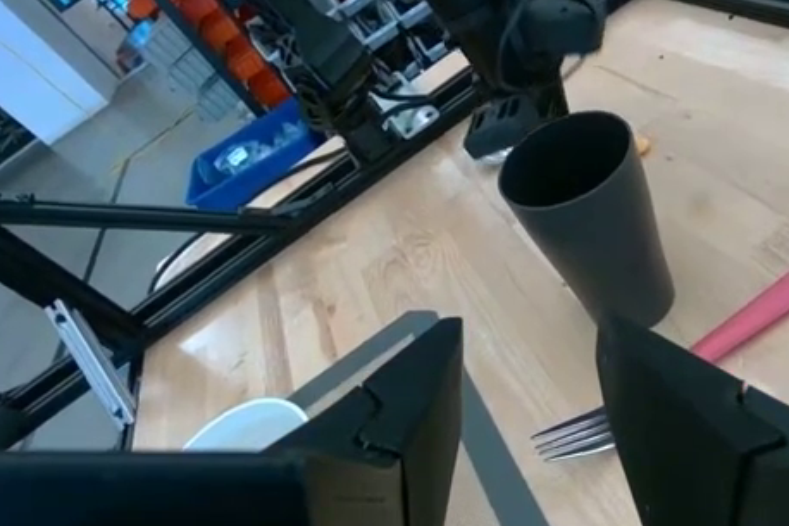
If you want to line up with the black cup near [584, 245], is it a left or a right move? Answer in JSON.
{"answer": "right"}
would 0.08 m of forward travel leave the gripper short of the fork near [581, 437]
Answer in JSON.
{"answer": true}
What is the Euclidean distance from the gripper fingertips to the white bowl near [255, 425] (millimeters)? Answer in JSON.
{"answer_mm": 330}
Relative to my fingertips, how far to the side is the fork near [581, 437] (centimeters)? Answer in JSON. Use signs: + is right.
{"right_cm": 5.2}
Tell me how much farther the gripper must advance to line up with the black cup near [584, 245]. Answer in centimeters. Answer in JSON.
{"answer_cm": 18.5}
